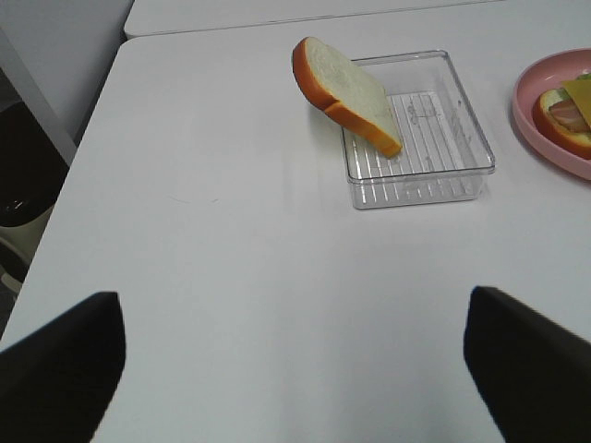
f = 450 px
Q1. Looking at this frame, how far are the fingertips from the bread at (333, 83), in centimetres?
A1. 35.5 cm away.

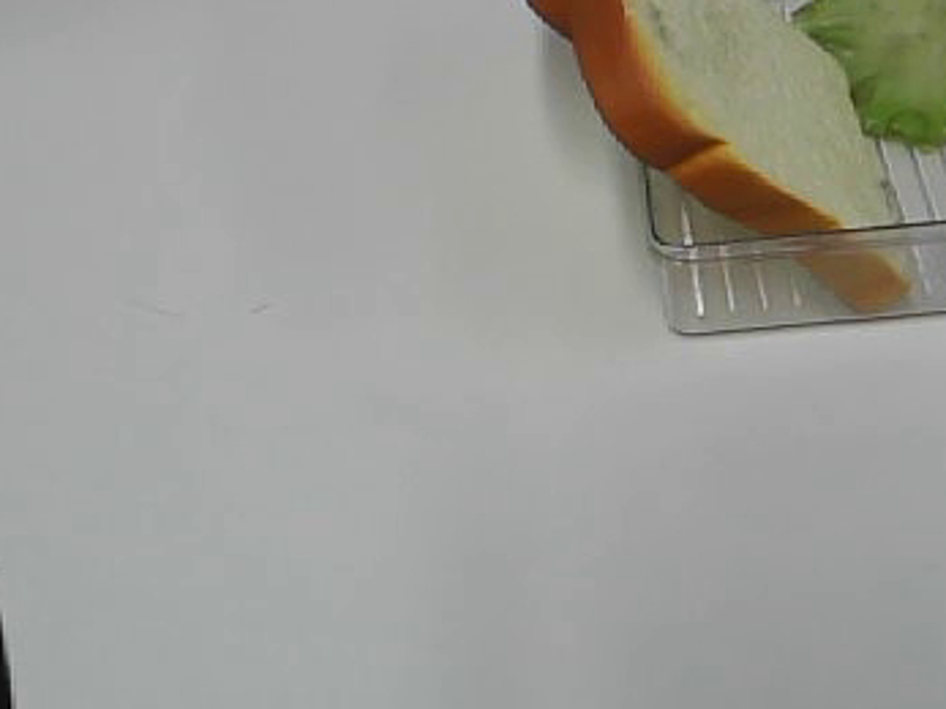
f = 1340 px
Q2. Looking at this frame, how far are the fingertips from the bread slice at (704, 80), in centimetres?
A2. 29.9 cm away.

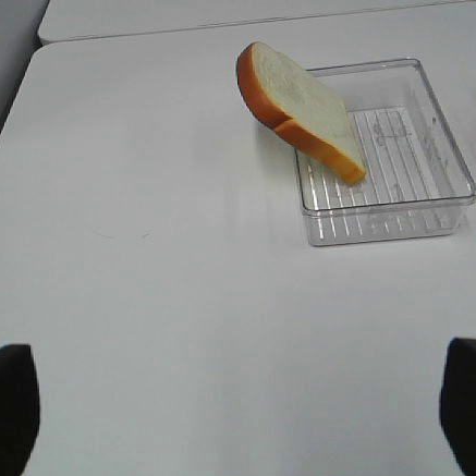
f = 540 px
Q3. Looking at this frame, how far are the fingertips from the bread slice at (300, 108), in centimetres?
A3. 36.0 cm away.

